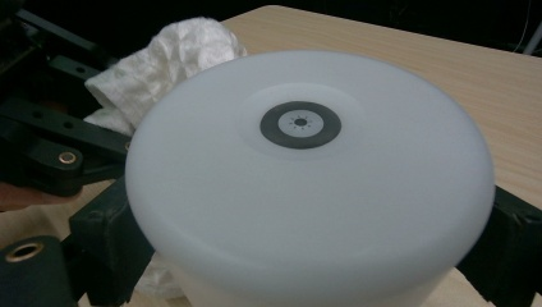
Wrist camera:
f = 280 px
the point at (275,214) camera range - 0.047m
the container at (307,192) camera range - 0.050m
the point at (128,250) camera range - 0.067m
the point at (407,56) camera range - 0.356m
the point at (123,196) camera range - 0.067m
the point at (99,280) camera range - 0.063m
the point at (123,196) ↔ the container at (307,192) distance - 0.046m
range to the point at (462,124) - 0.061m
